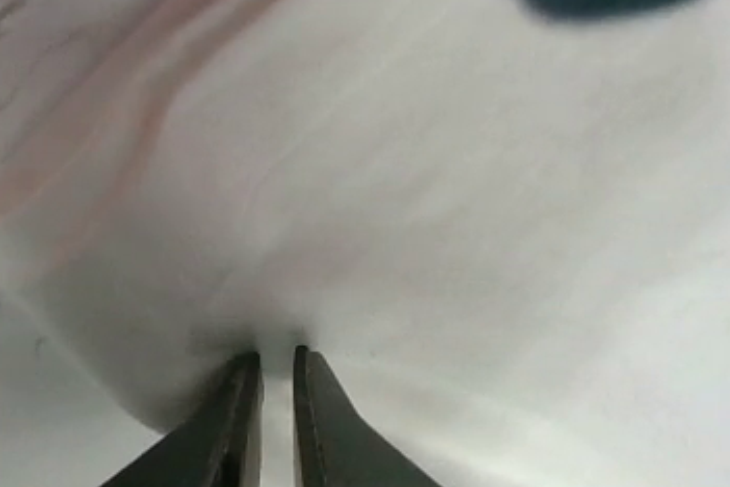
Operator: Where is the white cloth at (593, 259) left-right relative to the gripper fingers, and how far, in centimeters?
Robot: 7 cm right
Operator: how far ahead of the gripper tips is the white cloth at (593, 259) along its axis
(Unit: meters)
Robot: approx. 0.03 m
